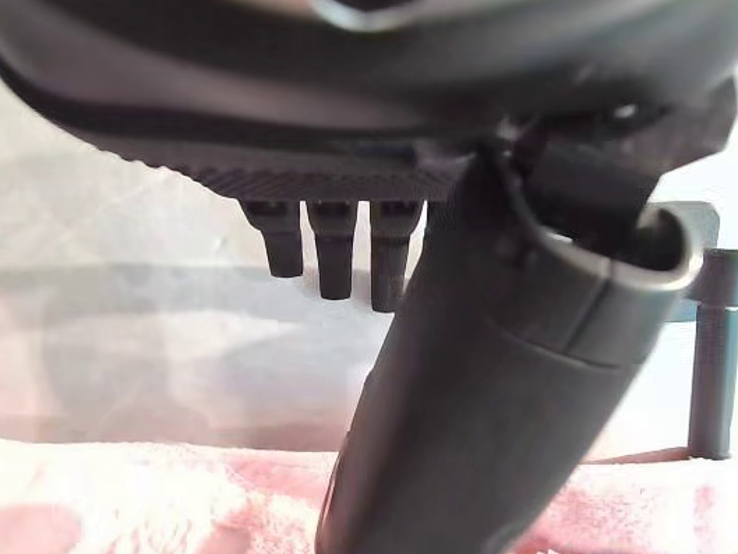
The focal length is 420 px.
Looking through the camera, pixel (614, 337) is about 1.9 in away.
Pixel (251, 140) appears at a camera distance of 2.5 in.
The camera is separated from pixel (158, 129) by 2.5 in.
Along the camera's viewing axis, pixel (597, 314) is 1.9 in out.
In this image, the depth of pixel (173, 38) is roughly 2.1 in.
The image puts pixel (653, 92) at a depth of 2.0 in.
